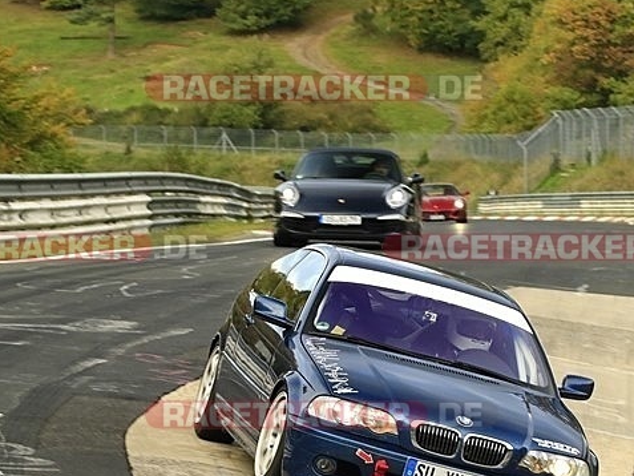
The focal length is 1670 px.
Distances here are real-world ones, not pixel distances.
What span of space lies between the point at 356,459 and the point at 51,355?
17.7 feet

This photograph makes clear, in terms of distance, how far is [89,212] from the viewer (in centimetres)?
2675

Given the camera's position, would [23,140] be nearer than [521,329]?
No

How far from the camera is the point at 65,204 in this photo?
25.8 m

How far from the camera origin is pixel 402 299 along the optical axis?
1027 cm

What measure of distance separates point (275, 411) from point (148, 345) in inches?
240

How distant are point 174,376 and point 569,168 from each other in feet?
193

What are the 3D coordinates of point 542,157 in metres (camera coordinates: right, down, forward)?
(9.98, -3.55, 73.87)

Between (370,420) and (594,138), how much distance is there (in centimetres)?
5826

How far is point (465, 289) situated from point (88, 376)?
3526mm

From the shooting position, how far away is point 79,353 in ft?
45.7

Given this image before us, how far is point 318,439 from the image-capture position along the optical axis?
872cm

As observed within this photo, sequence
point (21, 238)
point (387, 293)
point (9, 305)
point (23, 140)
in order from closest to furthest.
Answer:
point (387, 293) → point (9, 305) → point (21, 238) → point (23, 140)

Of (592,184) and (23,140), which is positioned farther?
(592,184)

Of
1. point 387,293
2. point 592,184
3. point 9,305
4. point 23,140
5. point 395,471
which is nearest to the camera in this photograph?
point 395,471

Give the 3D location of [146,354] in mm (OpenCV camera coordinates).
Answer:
(-1488, 1017, 14579)

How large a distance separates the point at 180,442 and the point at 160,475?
4.67 ft

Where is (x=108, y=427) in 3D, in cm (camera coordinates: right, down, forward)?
(-136, 124, 1088)

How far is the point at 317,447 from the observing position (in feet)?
28.6

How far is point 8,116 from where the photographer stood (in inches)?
1741

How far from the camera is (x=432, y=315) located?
1019cm

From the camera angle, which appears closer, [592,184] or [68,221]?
[68,221]

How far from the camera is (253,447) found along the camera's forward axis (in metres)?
9.64
